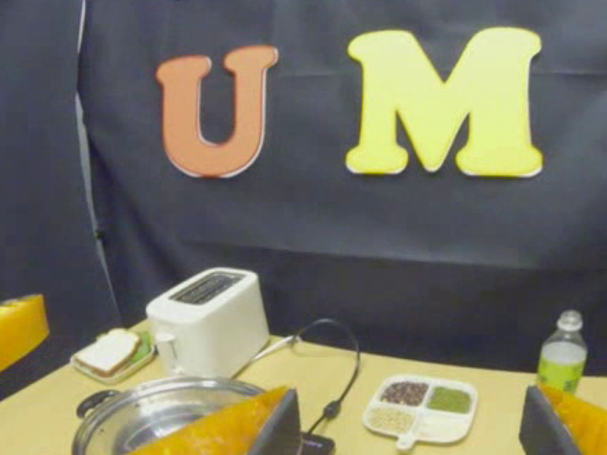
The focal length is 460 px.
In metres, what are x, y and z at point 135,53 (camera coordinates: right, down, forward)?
(-0.437, -0.469, 0.976)

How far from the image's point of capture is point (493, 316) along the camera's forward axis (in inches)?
30.69

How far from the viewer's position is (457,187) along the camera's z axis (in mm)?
767

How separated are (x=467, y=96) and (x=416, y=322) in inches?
19.77

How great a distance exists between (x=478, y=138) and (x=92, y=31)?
100.6cm

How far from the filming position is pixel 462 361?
32.46 inches

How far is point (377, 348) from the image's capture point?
893 millimetres

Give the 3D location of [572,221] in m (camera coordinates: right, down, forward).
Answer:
(0.466, -0.010, 0.679)

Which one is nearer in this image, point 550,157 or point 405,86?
point 550,157

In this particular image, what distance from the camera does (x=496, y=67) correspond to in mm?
703

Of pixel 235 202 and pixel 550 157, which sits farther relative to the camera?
pixel 235 202

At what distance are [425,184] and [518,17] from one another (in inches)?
15.85

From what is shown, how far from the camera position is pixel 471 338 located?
0.808m

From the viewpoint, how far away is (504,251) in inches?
29.36

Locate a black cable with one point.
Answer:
(354, 374)

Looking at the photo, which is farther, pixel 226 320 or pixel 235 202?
pixel 235 202

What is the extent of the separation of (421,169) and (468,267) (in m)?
0.226

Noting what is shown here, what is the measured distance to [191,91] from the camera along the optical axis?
0.939 meters
